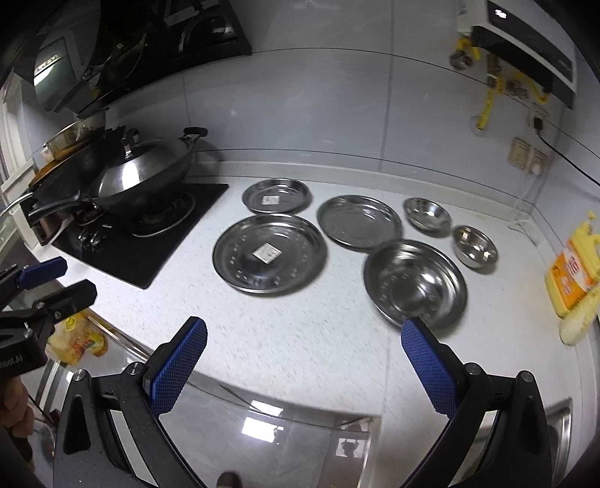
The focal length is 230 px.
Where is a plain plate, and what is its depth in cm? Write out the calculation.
Pixel: (360, 220)
Opposite edges: (317, 216), (403, 230)
Size in the image = sqrt((403 - 317)^2 + (230 - 216)^2) = 87 px
Actual size: about 19.8 cm
Distance from the camera = focal length * actual size / size in the image = 230 * 19.8 / 87 = 52.3 cm
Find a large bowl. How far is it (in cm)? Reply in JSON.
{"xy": [415, 284], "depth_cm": 38.1}
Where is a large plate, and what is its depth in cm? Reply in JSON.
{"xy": [269, 253], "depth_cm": 44.3}
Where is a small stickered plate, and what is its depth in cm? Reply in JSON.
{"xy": [276, 196], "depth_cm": 59.6}
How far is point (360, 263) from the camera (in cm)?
42.3
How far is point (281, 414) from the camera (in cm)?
29.7
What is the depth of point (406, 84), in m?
0.419
